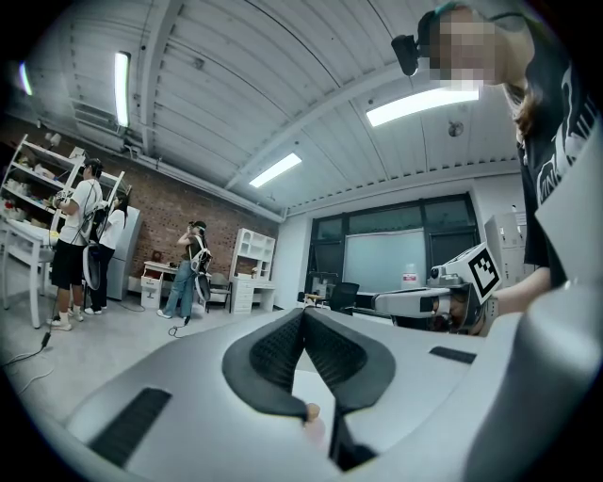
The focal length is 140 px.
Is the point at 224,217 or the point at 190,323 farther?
the point at 224,217

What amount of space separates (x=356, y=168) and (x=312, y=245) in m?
2.211

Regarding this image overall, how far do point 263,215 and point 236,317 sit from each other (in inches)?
104.60

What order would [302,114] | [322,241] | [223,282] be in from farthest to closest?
1. [322,241]
2. [223,282]
3. [302,114]

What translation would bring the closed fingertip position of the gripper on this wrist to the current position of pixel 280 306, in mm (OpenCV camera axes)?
(-592, 1682, 3430)

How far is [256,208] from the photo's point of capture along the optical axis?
11.691 ft

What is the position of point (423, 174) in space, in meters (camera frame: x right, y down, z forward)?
(2.201, -1.208, 1.995)

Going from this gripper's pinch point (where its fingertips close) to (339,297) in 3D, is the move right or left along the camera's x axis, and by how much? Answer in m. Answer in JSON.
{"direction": "right", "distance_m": 0.632}

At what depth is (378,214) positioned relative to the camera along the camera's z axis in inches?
115.99

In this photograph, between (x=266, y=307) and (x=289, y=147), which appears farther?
(x=266, y=307)

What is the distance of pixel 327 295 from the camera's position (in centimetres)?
328.3

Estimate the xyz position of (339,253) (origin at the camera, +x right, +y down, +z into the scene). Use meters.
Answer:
(0.863, 0.301, 3.239)

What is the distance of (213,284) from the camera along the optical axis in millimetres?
2749

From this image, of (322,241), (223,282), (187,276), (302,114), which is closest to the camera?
(302,114)

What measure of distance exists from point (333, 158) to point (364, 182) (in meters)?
0.884

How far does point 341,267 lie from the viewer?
3.105 m

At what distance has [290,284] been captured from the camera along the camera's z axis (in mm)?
3538

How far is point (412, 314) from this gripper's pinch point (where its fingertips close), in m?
0.127

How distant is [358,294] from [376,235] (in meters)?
1.284

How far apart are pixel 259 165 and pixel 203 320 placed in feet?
9.768

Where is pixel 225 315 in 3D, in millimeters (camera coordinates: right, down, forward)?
(-1503, 1475, 2409)

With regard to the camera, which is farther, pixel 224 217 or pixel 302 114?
pixel 224 217

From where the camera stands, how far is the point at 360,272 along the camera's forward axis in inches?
112.39

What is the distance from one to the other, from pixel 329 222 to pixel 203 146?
328.6cm

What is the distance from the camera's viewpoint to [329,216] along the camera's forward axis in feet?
12.344

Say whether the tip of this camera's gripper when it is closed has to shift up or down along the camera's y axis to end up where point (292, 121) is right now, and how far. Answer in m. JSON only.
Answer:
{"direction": "up", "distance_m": 1.608}

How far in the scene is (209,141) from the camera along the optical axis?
1.910 metres
